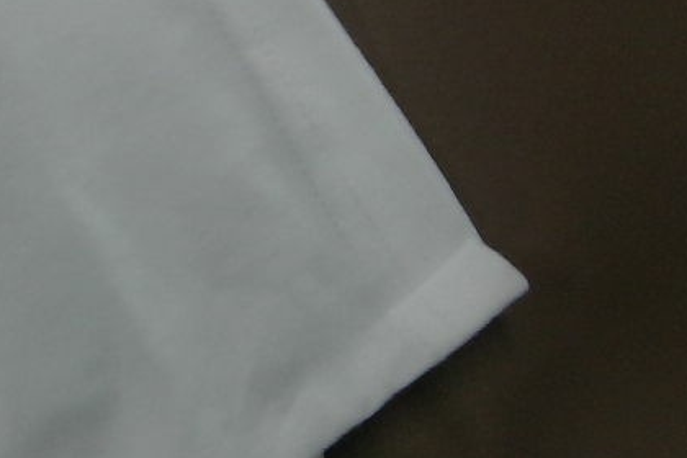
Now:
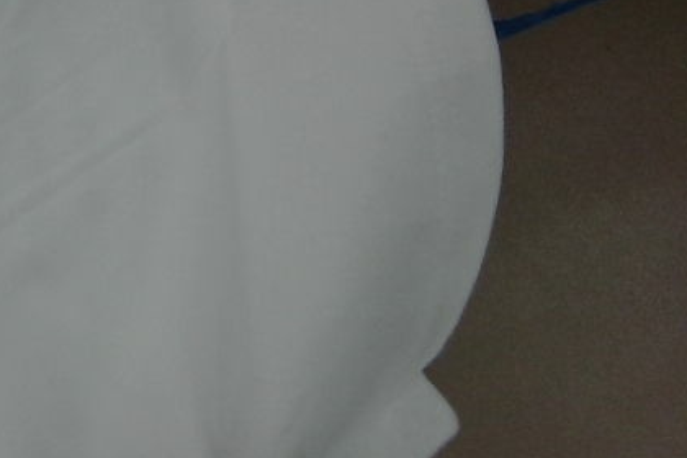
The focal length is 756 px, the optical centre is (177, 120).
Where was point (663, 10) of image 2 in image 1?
out of view
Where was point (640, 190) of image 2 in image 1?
out of view
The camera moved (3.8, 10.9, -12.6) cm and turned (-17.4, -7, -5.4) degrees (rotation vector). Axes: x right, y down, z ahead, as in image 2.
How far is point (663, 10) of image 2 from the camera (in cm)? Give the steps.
Same point in image 1: out of view, so can't triangulate
Estimated depth ≈ 27.8 cm
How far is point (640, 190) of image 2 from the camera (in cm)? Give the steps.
Same point in image 1: out of view, so can't triangulate
Estimated depth ≈ 28.7 cm
